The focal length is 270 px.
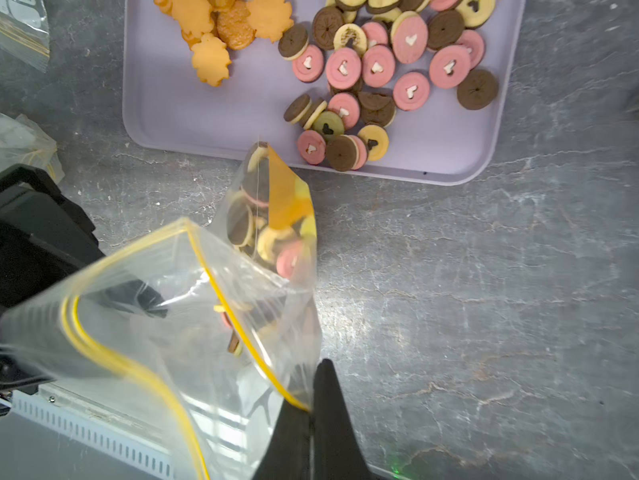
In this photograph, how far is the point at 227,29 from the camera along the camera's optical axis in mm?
264

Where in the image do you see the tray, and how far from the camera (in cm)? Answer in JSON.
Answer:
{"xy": [180, 116], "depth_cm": 29.2}

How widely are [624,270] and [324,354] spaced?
28.3 cm

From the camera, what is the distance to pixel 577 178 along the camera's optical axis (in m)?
0.24

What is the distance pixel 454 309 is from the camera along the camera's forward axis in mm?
274

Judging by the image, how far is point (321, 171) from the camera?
0.28 metres

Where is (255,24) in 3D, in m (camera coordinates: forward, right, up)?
(0.250, -0.063, 0.194)

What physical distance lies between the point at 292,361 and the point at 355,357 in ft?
0.77

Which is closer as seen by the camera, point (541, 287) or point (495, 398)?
point (541, 287)

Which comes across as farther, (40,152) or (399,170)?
(40,152)

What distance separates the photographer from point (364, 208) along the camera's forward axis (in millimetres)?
275

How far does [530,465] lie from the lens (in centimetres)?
28.2

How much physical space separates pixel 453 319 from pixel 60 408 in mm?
548

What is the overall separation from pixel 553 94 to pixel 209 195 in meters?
0.34

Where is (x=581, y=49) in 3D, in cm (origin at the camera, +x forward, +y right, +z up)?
(22.9, 21.8, 14.8)

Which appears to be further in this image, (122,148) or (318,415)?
(122,148)

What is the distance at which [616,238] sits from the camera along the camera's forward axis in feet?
0.80

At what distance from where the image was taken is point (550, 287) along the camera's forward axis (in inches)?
10.12
